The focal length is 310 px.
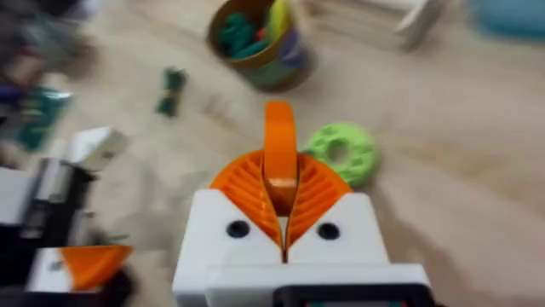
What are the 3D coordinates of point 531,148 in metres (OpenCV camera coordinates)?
(0.277, 0.000, 0.337)

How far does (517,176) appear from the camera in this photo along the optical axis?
33.0 centimetres

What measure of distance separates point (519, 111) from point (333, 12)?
0.314 meters

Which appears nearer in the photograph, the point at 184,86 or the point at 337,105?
the point at 337,105

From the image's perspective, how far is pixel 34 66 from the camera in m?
0.865

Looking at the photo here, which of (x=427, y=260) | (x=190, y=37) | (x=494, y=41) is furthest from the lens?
(x=190, y=37)

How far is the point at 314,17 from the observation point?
54.0cm

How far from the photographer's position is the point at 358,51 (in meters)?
0.482

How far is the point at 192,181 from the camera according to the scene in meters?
0.507

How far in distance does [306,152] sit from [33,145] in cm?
68.8

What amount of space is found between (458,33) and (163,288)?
556 millimetres

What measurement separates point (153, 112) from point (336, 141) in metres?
0.380

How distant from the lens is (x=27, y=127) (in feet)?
2.491

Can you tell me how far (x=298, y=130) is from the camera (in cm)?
46.4

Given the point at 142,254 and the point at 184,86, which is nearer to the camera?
the point at 142,254

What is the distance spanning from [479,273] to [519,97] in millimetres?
211

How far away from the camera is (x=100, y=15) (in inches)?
33.18

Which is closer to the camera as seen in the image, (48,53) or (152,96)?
(152,96)

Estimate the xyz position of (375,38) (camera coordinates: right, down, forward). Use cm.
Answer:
(15.0, -16.8, 47.3)

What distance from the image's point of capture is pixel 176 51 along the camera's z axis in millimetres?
654

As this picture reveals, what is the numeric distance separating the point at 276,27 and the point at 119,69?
0.456m

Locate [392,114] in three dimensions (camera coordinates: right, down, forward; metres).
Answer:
(0.155, -0.046, 0.417)

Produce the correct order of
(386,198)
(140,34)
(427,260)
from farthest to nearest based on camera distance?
(140,34) > (386,198) > (427,260)
